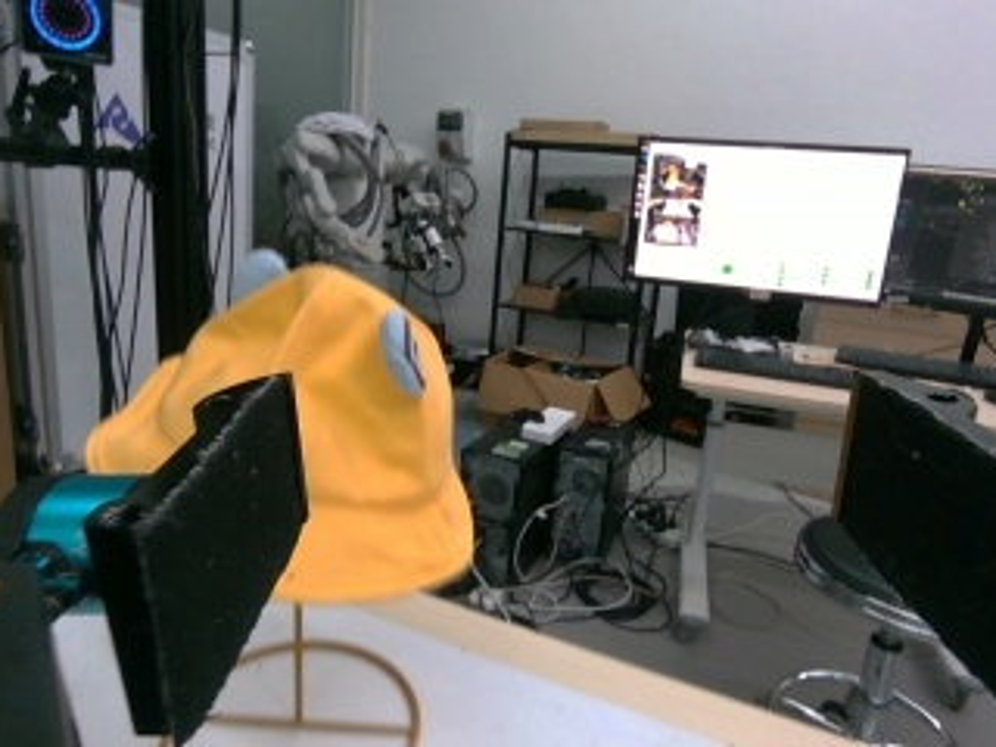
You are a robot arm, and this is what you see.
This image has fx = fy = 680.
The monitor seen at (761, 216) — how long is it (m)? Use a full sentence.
From one end to the other, the monitor seen at (761, 216) is roughly 0.58 meters.
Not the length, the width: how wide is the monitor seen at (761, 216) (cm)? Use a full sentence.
Side to side, the width of the monitor seen at (761, 216) is about 36 centimeters.
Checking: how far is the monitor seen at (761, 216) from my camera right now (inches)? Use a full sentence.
The monitor seen at (761, 216) sits 63 inches from the camera.
